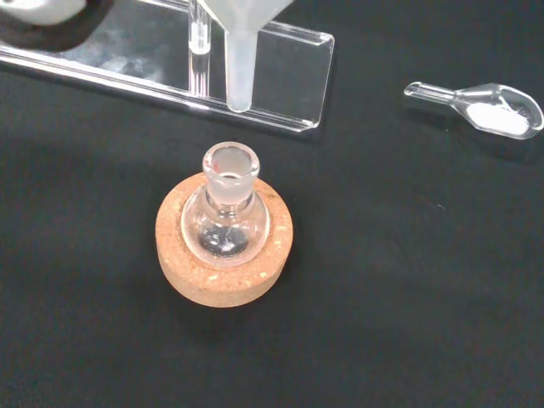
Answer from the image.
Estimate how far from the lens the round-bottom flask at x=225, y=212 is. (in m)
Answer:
0.270 meters
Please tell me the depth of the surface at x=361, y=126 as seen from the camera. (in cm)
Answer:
38.8 centimeters
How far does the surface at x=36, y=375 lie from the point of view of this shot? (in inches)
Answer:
10.7 inches
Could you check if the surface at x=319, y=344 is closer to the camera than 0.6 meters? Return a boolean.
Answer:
true
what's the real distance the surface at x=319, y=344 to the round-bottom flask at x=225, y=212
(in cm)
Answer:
9.8 centimeters
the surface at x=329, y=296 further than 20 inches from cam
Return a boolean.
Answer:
false
